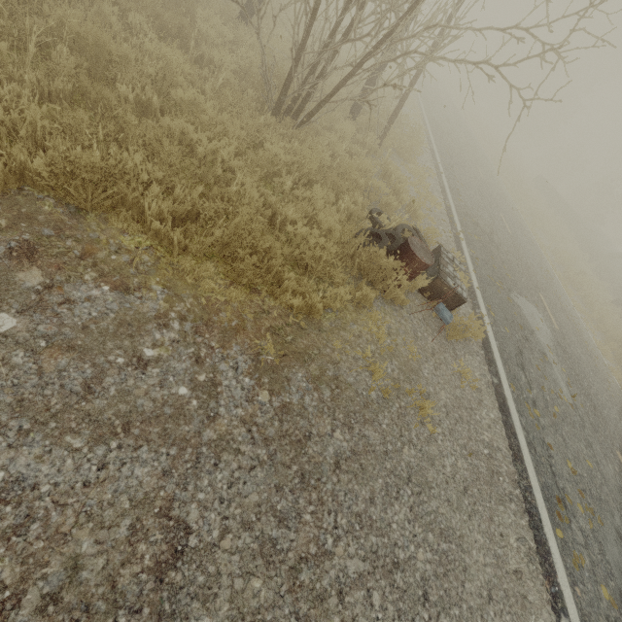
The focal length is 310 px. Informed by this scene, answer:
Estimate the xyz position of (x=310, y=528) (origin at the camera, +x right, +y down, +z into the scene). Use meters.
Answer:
(0.00, 1.93, 2.76)

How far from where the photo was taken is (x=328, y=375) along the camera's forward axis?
3809 mm

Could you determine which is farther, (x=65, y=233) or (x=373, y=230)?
(x=373, y=230)

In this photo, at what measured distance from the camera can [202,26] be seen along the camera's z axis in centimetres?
616

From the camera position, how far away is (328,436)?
333 cm

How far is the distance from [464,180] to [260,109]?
994 cm

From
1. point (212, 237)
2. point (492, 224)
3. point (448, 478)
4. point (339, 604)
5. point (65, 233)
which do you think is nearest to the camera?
point (339, 604)

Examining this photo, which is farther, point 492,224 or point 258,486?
point 492,224

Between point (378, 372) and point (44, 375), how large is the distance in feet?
11.1

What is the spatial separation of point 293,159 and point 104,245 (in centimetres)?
349

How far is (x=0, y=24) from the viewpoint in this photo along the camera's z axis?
3484 millimetres

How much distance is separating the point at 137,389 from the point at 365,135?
27.8ft

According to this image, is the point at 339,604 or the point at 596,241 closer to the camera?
the point at 339,604

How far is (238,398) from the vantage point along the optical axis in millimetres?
3145

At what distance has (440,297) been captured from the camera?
5.42m

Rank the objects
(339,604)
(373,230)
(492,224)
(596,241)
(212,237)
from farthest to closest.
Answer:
(596,241)
(492,224)
(373,230)
(212,237)
(339,604)

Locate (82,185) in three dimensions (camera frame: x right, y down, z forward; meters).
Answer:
(-2.37, -1.30, 3.22)

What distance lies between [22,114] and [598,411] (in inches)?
447

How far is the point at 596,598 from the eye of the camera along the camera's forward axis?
13.1 ft

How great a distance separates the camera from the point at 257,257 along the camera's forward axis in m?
3.64

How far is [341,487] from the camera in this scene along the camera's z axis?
3.09 meters

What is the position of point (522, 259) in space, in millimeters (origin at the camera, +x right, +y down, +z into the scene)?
(7588, -1832, 11164)
